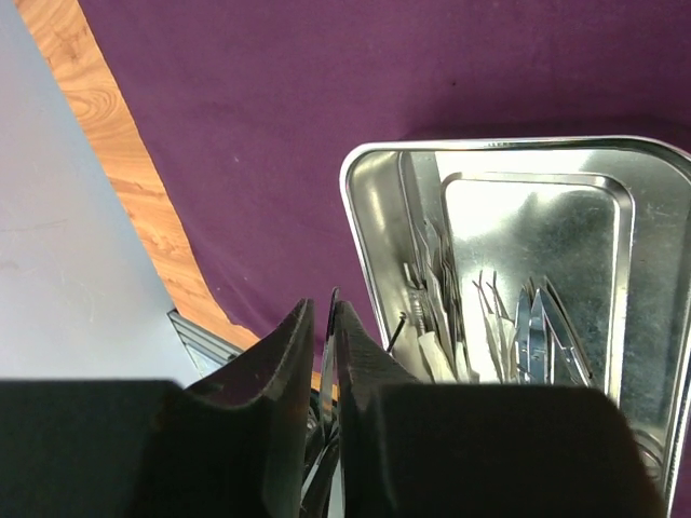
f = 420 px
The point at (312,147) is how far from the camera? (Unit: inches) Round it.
11 in.
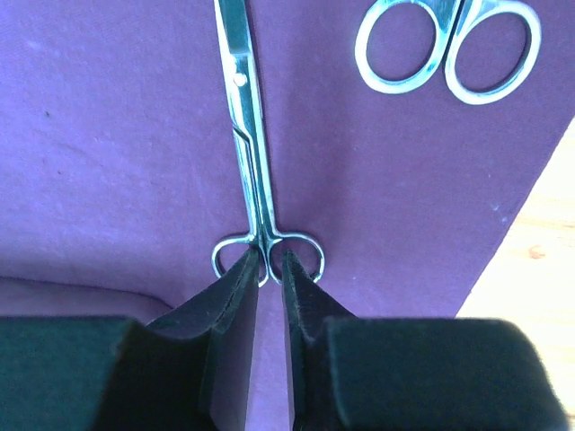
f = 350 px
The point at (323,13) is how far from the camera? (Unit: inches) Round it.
4 in.
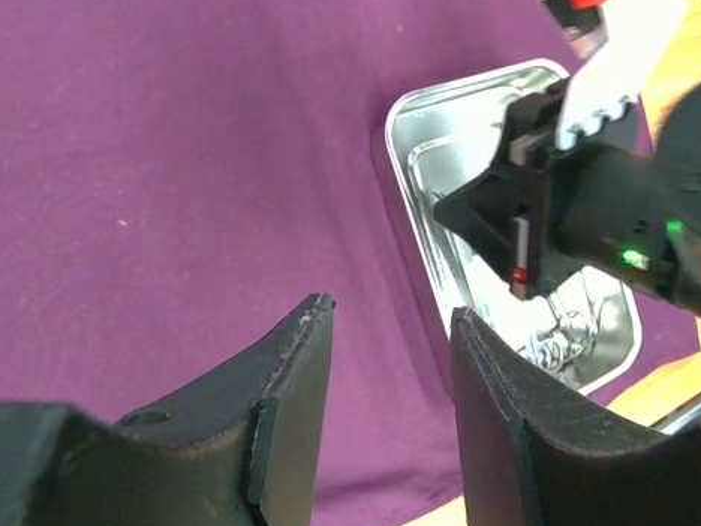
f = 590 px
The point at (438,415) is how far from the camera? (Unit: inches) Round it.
17 in.
